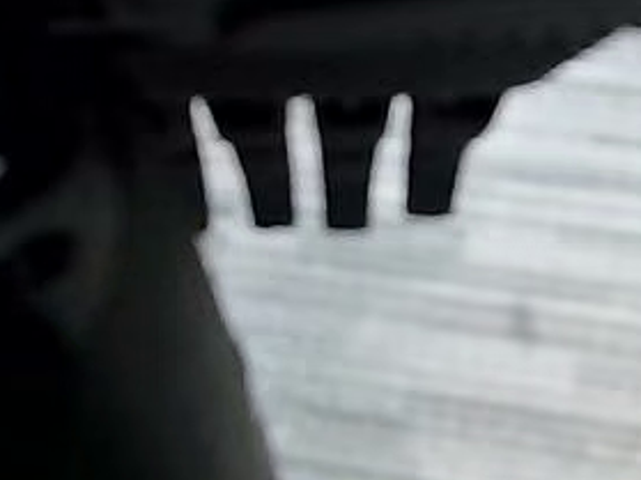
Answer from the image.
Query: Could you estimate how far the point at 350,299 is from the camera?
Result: ~0.575 meters
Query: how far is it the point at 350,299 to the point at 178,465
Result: ~0.504 meters
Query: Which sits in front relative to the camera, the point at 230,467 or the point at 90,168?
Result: the point at 90,168
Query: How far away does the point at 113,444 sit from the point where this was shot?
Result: ~0.067 meters
